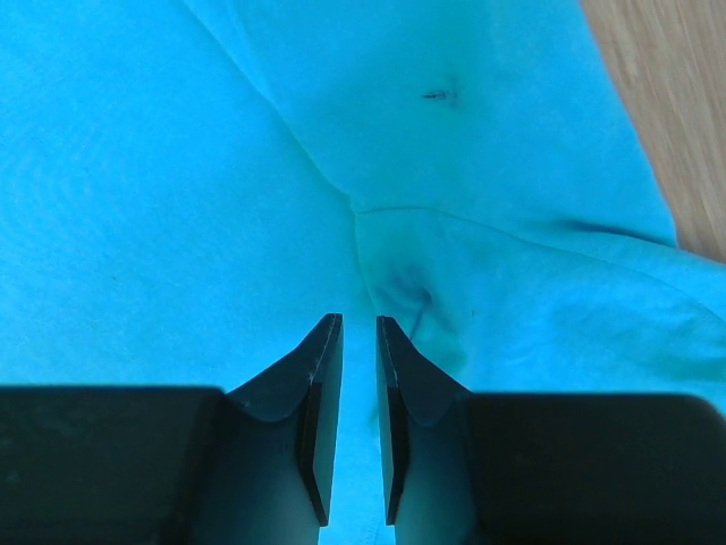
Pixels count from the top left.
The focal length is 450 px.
### The turquoise t-shirt near (135,170) further away than the small pucker near (399,284)?
nope

### what depth is the spot at pixel (242,107) at
Its depth is about 14 centimetres.

### how far away is the spot at pixel (362,334) from the camera in this shot
About 18 centimetres.

### From the camera's point of view, how much farther is the spot at pixel (25,254) than the spot at pixel (284,401)?
7 centimetres, approximately.

### Not the pixel distance, the real one: how far is the small pucker near (399,284) from the turquoise t-shirt near (135,170)?
About 10 centimetres, straight-line.

